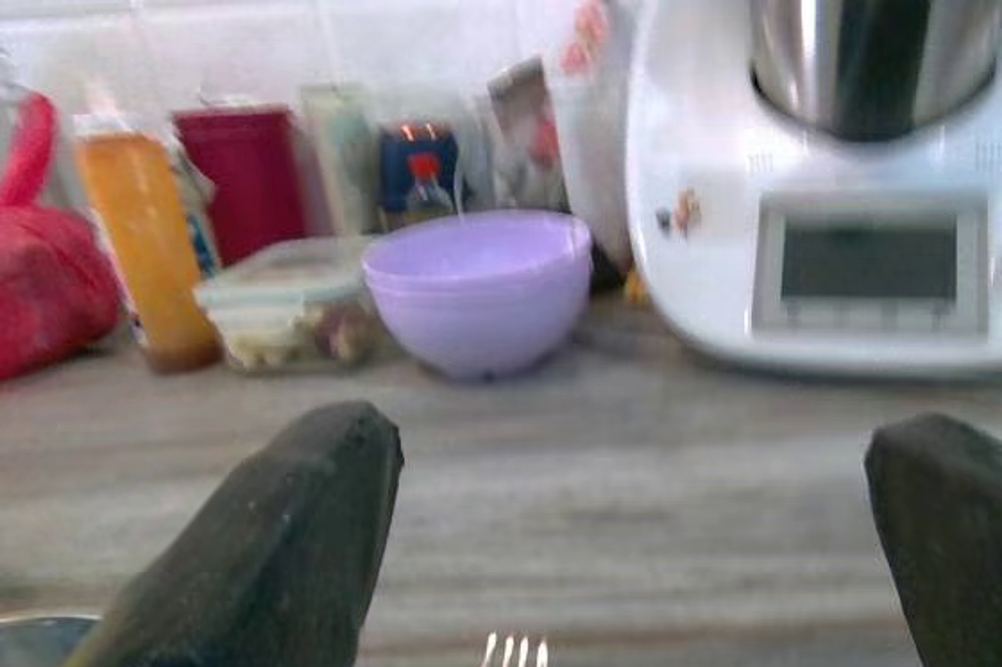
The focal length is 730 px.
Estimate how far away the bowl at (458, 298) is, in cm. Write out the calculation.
Physical size ~ 12.8 cm
Opposite edges: (378, 309), (589, 281)
Size in pixels = sqrt((589 - 378)**2 + (309 - 281)**2) = 213 px
Depth = focal length * physical size / size in pixels = 730 * 12.8 / 213 = 43.9 cm
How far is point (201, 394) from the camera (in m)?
0.471
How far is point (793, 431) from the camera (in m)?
0.368
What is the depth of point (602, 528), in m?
0.301
